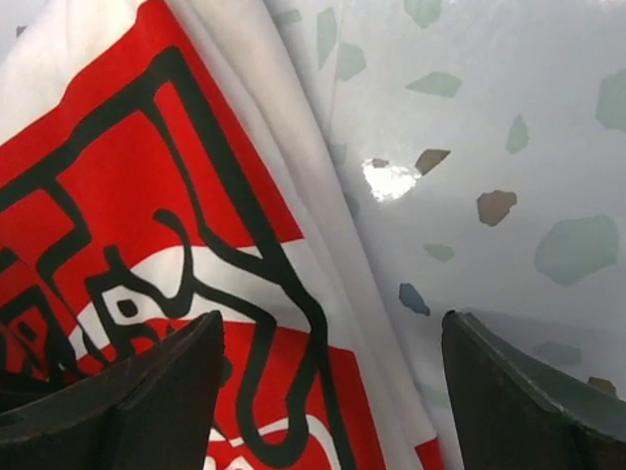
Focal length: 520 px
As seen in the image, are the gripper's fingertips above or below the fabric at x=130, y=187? below
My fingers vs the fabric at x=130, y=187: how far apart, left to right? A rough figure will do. left: 6 centimetres
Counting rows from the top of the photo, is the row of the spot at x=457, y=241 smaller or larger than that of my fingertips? smaller
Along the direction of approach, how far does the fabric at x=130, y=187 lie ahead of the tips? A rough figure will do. 4 centimetres
